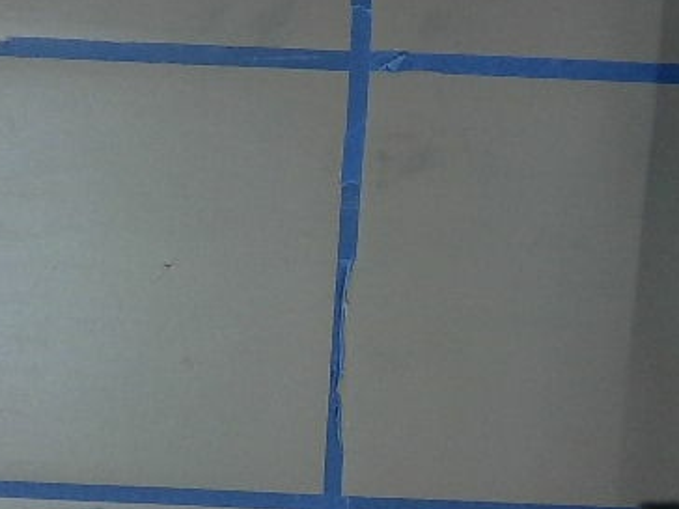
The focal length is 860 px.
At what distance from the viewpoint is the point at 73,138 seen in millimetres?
436

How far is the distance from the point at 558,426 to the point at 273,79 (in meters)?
0.24

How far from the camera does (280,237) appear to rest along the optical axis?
451 millimetres

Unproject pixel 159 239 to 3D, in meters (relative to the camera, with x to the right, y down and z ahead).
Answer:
(-0.094, -0.008, 0.450)

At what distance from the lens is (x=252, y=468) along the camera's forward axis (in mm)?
481

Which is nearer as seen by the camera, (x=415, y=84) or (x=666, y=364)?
(x=415, y=84)

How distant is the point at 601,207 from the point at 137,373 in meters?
0.26

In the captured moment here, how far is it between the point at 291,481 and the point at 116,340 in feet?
0.41

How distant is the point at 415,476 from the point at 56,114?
10.75 inches

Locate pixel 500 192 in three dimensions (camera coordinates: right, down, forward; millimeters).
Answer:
(83, -32, 449)

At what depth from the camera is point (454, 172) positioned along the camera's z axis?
44.6 centimetres

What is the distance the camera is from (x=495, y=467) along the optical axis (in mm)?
484

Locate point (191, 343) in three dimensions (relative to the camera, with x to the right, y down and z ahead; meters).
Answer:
(-0.080, 0.048, 0.463)

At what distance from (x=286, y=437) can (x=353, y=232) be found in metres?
0.12

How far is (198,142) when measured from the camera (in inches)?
17.26

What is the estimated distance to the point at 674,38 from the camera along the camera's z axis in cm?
43.3

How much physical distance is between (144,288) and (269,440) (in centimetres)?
10.8

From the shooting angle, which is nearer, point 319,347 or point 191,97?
point 191,97

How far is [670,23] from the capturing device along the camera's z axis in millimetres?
431

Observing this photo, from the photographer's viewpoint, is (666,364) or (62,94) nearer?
(62,94)

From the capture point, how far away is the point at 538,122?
44.1cm
